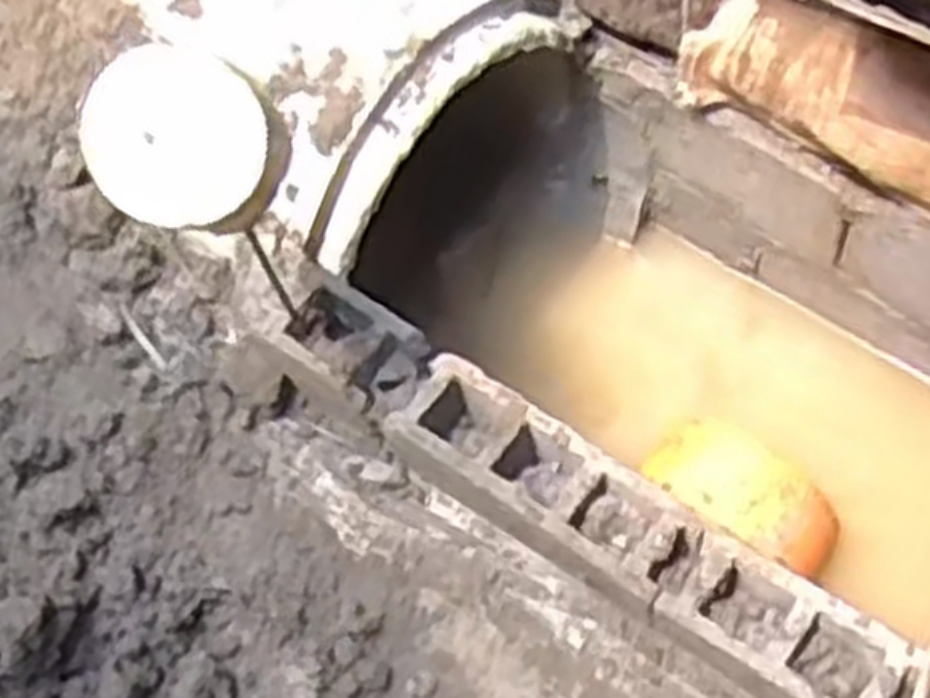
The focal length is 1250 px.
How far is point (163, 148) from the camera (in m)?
1.131
